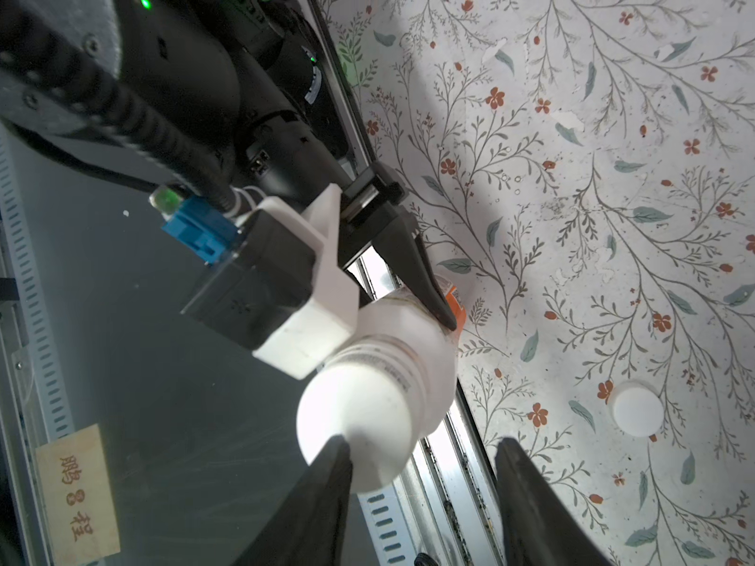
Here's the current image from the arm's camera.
Q: What's the tool-frame vertical offset between the gripper's line and the white bottle cap seen at (362, 399)? Use m. Reply in plain English.
A: In the tool frame, the up-or-down offset from the tool line to the white bottle cap seen at (362, 399) is 0.006m up.
Q: Could you work out how far sideways the hand has to go to line up with the white bottle cap seen at (362, 399)? Use m. Reply in plain English.
A: The lateral shift required before the jaws line up with the white bottle cap seen at (362, 399) is 0.021m left.
Q: How far is the white bottle cap seen at (362, 399) in front of your fingers, counting only the direction they point? Use m. Reply in plain English.
A: The approach depth from the fingertips to the white bottle cap seen at (362, 399) is about 0.015m.
